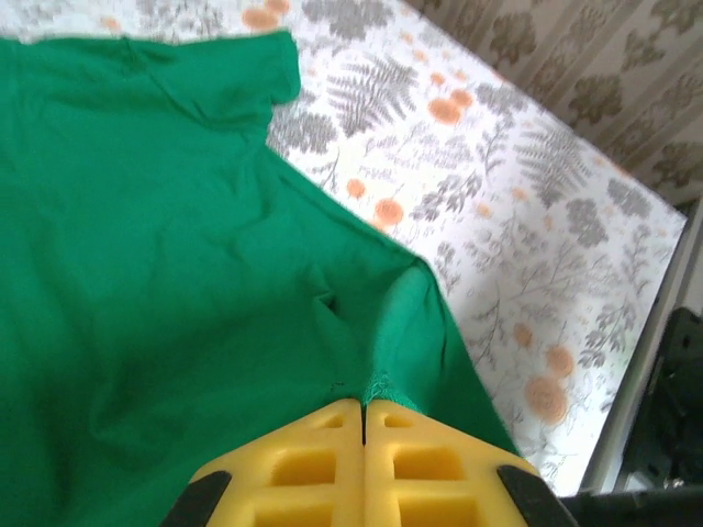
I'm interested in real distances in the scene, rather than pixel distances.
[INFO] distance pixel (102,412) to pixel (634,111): 0.656 m.
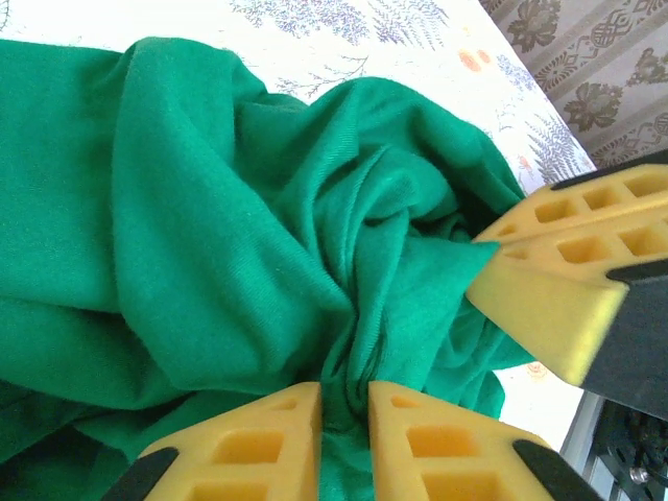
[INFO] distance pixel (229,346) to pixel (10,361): 0.067 m.
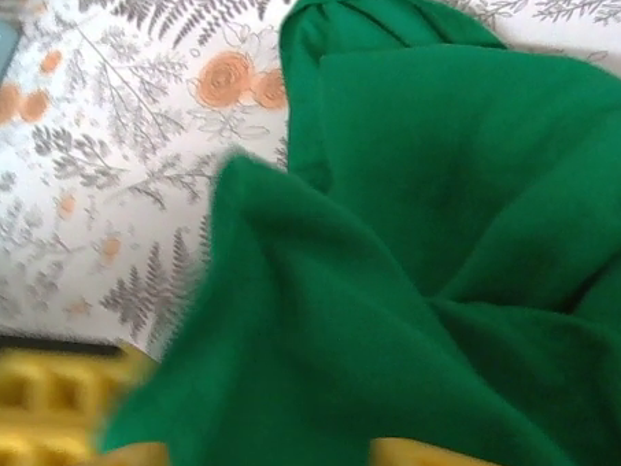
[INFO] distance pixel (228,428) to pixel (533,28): 0.256 m.
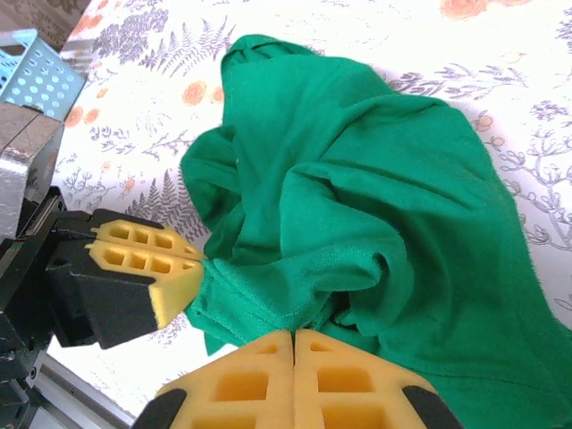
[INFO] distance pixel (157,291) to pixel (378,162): 0.140 m.
